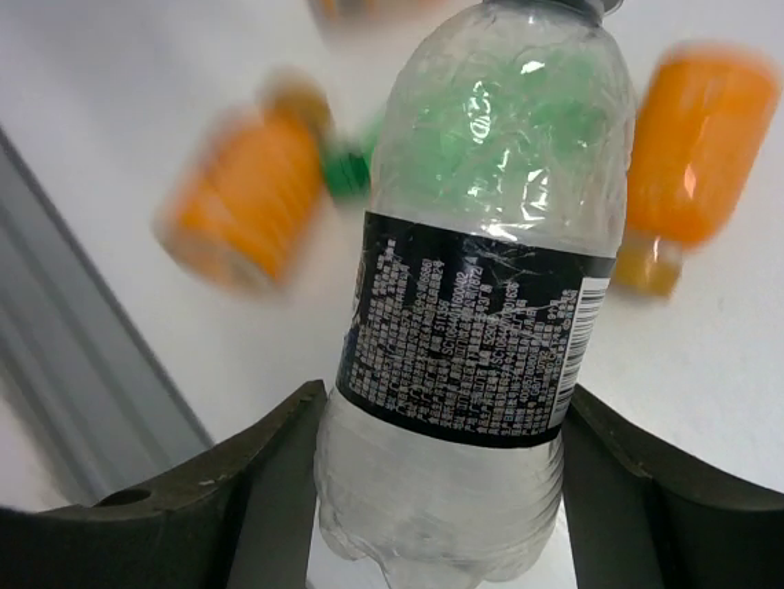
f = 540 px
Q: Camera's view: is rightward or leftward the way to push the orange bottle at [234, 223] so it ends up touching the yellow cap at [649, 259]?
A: Rightward
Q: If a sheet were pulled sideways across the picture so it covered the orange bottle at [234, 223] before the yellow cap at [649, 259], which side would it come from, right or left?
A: Left
